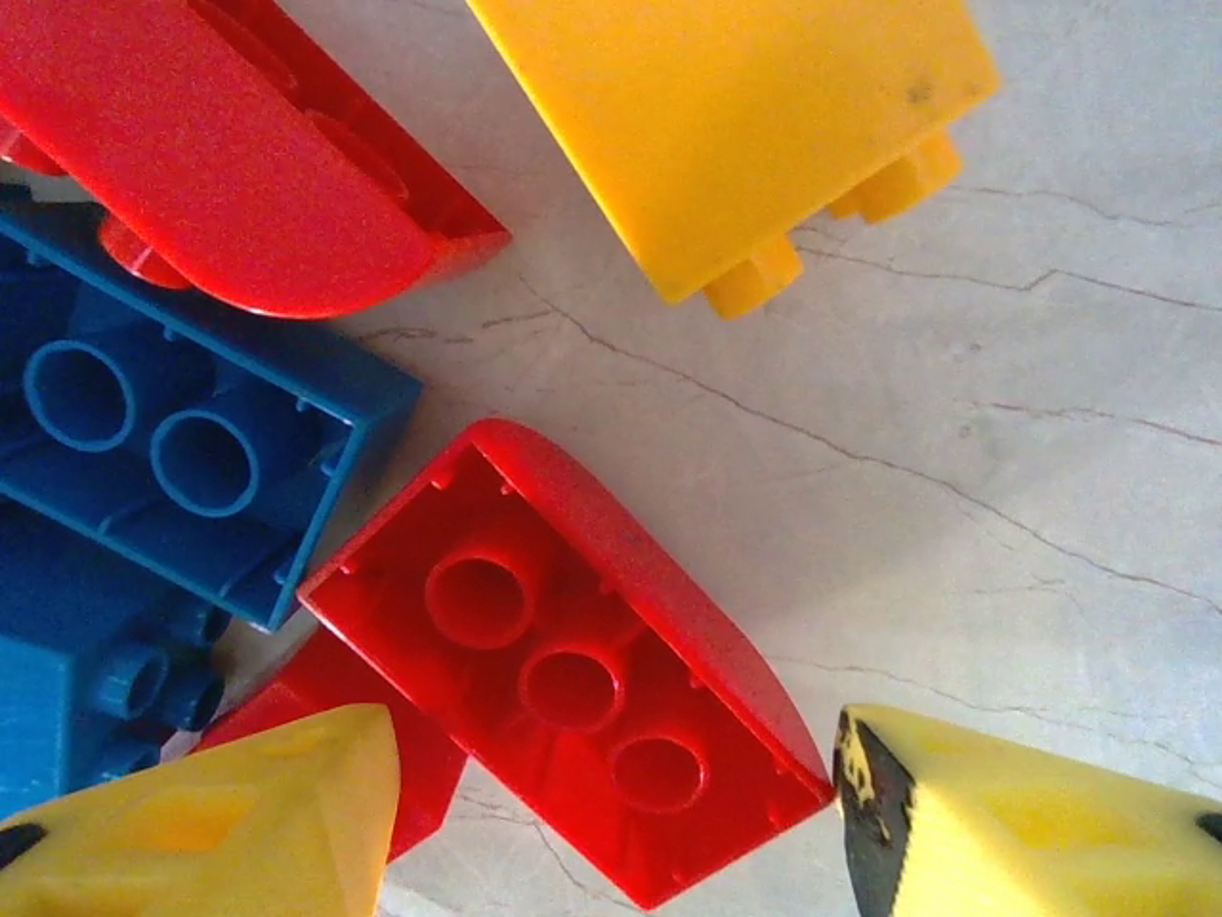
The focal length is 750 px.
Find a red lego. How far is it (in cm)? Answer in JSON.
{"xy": [506, 593], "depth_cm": 9.6}
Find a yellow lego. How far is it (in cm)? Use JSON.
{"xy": [715, 123], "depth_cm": 6.1}
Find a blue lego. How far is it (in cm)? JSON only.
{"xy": [193, 430], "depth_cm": 8.8}
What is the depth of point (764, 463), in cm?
10.3
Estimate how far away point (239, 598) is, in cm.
9.1
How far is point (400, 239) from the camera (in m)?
0.068
